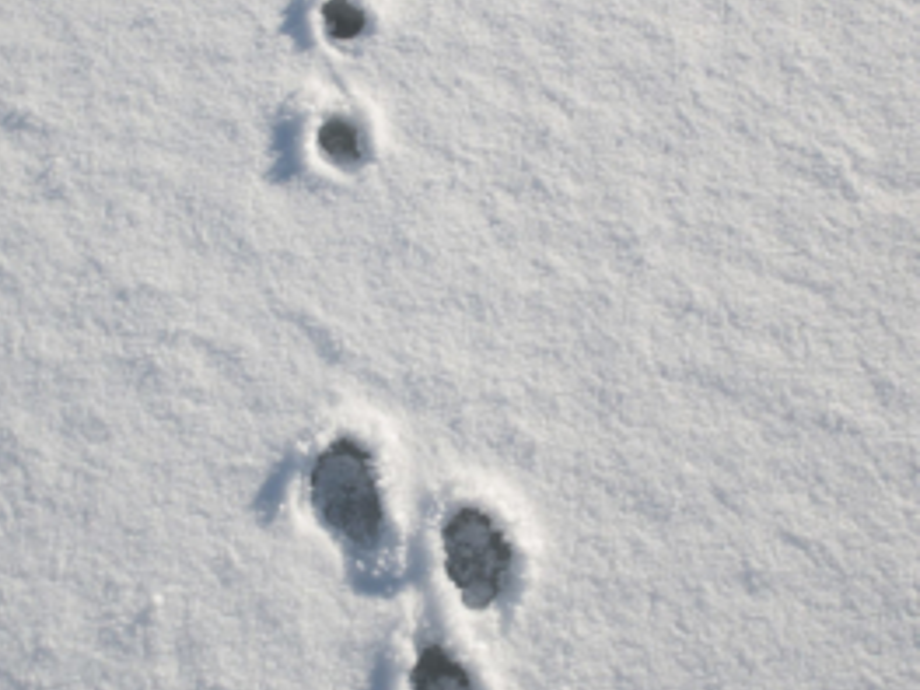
Prompt: How far should the jaws open to grab the animal track in snow at 327,134?
A) 1.6 centimetres
B) 6.6 centimetres
C) 3.3 centimetres
D) 13.1 centimetres
Response: B)

